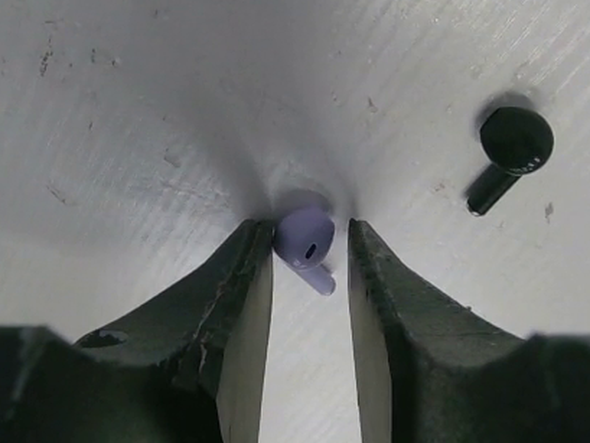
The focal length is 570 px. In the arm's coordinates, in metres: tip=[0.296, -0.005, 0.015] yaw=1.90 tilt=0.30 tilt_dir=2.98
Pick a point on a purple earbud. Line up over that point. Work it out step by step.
Purple earbud: at (305, 233)
Going straight down, the gripper lands at: (308, 228)
Offset right in the picture ≈ -0.002 m
Offset up in the picture ≈ 0.002 m
Picture right, in the arm's axes = (cos(yaw), sin(yaw)) = (cos(1.90), sin(1.90)) = (-0.323, 0.946)
Picture up, in the arm's axes = (-sin(yaw), cos(yaw)) = (-0.946, -0.323)
Move = offset right × picture right + offset up × picture up = -0.002 × (-0.323, 0.946) + 0.002 × (-0.946, -0.323) = (-0.001, -0.003) m
New position = tip + move = (0.296, -0.005) + (-0.001, -0.003) = (0.295, -0.008) m
Length of the move = √((-0.001)² + (-0.003)²) = 0.003 m
Already lined up (within 0.02 m)? 0.003 < 0.02, so yes
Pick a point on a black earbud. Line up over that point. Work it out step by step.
Black earbud: at (517, 139)
Going straight down, the gripper lands at: (308, 228)
Offset right in the picture ≈ 0.050 m
Offset up in the picture ≈ 0.027 m
Picture right, in the arm's axes = (cos(yaw), sin(yaw)) = (cos(1.90), sin(1.90)) = (-0.323, 0.946)
Picture up, in the arm's axes = (-sin(yaw), cos(yaw)) = (-0.946, -0.323)
Move = offset right × picture right + offset up × picture up = 0.050 × (-0.323, 0.946) + 0.027 × (-0.946, -0.323) = (-0.042, 0.039) m
New position = tip + move = (0.296, -0.005) + (-0.042, 0.039) = (0.254, 0.034) m
Length of the move = √((-0.042)² + 0.039²) = 0.057 m
Already lined up (within 0.02 m)? 0.057 ≥ 0.02, so no
